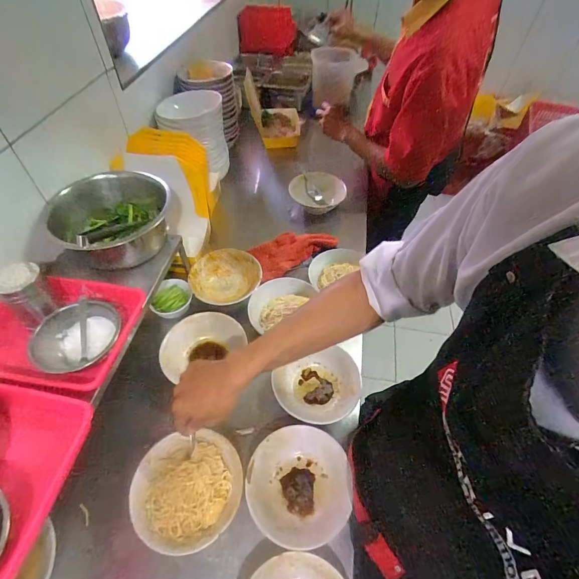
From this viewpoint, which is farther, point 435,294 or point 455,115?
point 455,115

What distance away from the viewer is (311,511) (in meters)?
0.52

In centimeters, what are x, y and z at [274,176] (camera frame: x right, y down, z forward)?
(-5.7, -42.0, 127.3)

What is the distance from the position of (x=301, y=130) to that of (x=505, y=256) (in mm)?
1062

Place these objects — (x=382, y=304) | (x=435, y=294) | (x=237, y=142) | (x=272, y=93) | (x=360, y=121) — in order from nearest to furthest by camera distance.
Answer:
(x=435, y=294) < (x=382, y=304) < (x=237, y=142) < (x=272, y=93) < (x=360, y=121)

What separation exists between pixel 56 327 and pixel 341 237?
0.80 meters

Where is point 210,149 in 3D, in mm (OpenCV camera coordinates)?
(-213, -381, 927)

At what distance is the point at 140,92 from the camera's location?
94.6cm

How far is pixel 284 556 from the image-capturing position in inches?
17.71

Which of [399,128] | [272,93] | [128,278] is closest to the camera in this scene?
[128,278]

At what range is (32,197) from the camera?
618 mm

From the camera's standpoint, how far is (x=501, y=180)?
265 mm

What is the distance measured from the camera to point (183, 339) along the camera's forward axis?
2.170 ft

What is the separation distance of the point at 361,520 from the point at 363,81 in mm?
1663

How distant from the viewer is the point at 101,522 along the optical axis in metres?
0.52

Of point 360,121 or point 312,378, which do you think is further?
point 360,121

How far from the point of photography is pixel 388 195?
101.8cm

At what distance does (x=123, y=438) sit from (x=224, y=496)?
217 mm

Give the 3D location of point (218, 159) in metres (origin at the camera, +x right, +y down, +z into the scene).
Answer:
(-0.202, -0.369, 0.971)

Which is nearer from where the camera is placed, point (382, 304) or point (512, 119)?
point (382, 304)

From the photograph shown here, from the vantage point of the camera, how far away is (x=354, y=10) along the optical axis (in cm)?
124.3

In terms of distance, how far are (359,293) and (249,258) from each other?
0.39m

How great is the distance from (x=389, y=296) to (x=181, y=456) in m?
0.40
